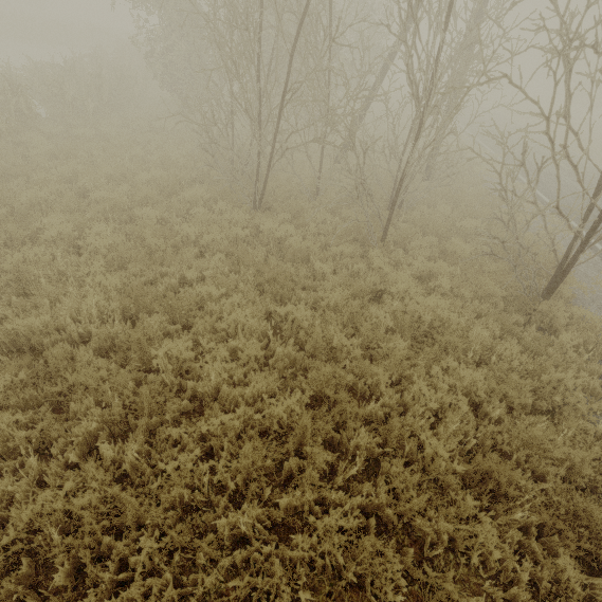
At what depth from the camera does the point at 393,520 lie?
3.68 metres

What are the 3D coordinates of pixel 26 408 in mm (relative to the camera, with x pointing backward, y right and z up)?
(-4446, -3495, -1387)

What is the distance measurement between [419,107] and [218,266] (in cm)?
507

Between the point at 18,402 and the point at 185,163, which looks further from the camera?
the point at 185,163

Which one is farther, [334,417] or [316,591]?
[334,417]

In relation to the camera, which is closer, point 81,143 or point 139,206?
point 139,206

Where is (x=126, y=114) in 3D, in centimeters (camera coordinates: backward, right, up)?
(-1481, -734, 785)

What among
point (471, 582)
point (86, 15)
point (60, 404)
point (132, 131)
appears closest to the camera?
point (471, 582)

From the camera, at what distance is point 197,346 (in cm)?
578

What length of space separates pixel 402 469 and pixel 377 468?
0.46 m

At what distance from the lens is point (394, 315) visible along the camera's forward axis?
626 cm

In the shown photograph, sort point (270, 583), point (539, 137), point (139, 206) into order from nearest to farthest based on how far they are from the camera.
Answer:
point (270, 583), point (139, 206), point (539, 137)

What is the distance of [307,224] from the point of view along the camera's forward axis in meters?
8.97

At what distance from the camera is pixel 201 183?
11.3 metres

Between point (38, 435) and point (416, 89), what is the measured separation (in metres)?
8.02

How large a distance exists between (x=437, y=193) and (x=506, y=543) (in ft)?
35.2

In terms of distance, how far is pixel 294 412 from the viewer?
4.57m

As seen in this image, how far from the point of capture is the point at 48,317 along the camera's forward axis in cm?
528

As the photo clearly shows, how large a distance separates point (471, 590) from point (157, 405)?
4201mm

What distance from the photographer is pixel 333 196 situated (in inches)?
434

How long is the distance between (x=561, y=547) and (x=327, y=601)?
8.81 feet
